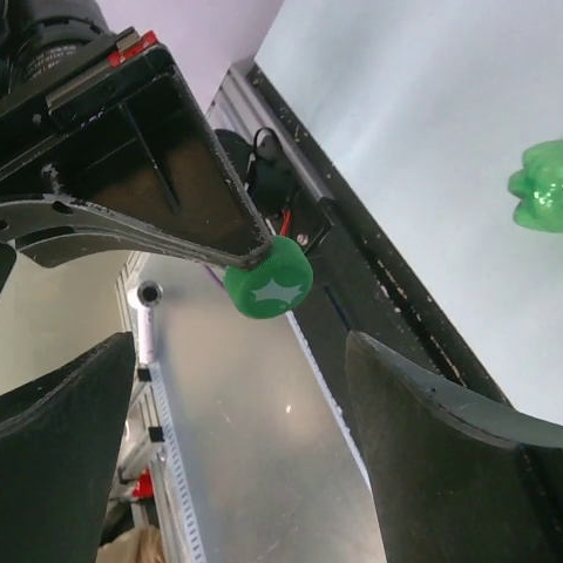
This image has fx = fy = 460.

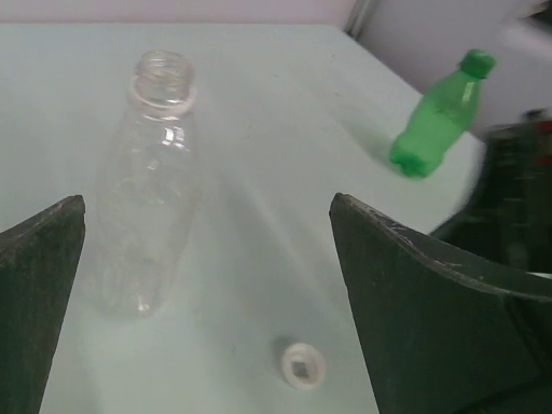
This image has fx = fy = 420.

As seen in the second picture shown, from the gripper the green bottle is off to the right.
